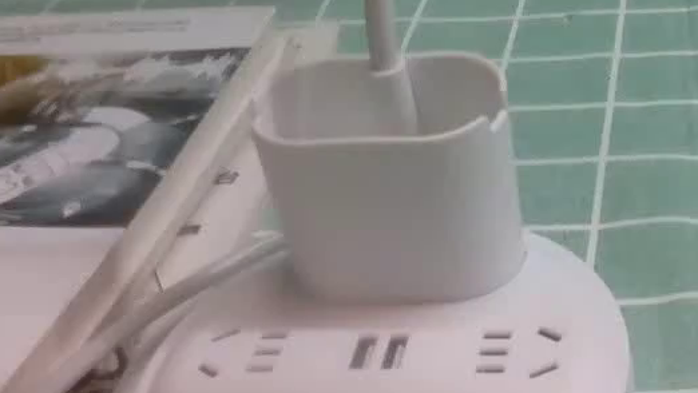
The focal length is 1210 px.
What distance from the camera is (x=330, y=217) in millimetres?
342

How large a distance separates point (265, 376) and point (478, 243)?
67 millimetres

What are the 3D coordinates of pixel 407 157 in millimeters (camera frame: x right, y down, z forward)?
(15, -10, 324)

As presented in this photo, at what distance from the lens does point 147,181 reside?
1.389 ft

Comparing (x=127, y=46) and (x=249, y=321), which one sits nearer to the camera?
(x=249, y=321)

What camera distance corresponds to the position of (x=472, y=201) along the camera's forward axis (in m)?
0.331

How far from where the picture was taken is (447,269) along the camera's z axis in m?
0.343

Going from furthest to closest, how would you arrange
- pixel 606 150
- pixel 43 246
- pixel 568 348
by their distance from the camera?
pixel 606 150
pixel 43 246
pixel 568 348

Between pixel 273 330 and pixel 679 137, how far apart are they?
18.1 cm

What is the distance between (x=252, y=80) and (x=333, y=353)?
15.3 centimetres

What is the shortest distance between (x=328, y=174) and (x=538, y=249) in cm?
7.1

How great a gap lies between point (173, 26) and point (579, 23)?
17.4 cm

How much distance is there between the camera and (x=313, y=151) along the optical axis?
12.99 inches

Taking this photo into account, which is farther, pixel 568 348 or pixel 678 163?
pixel 678 163

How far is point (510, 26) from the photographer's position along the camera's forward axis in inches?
21.40

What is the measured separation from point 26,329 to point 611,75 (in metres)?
0.248

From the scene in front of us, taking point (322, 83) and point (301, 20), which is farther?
point (301, 20)

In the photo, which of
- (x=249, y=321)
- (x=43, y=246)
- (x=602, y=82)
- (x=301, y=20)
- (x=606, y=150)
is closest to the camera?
(x=249, y=321)

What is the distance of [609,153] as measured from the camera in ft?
1.468

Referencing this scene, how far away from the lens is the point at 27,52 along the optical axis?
20.58 inches

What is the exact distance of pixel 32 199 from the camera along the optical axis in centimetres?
42.6

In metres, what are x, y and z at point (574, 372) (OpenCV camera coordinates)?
(0.059, 0.047, 0.317)

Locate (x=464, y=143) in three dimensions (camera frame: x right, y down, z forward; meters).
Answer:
(0.030, -0.014, 0.319)
